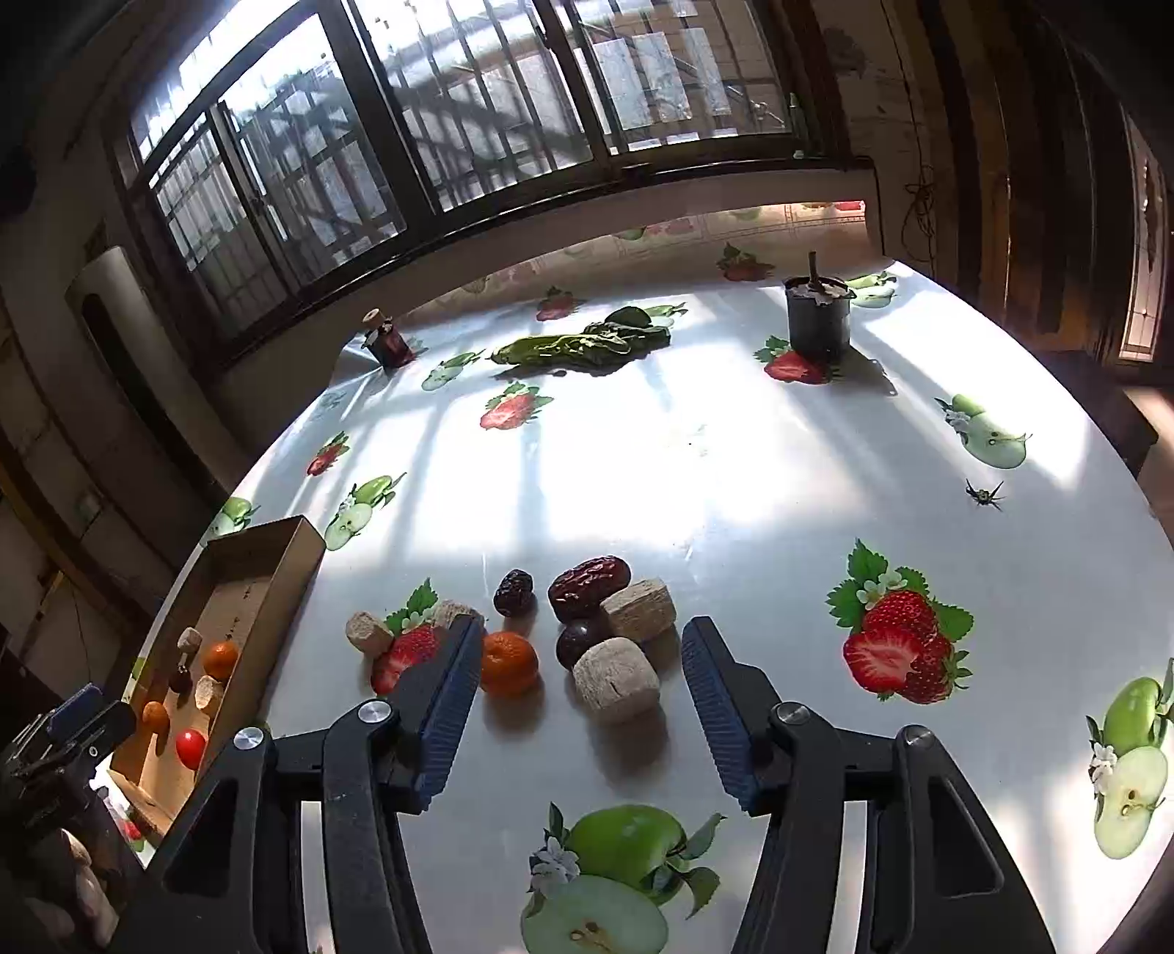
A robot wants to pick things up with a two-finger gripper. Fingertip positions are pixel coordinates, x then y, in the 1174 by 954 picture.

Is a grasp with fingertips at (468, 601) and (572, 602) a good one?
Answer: No

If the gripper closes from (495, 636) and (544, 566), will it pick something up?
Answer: Yes

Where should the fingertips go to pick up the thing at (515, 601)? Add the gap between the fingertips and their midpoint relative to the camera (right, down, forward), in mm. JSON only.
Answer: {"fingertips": [[498, 629], [538, 570]], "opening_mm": 42, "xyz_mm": [-34, 52, 248]}

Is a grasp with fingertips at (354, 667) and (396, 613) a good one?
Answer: Yes

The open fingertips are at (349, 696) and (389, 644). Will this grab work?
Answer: No

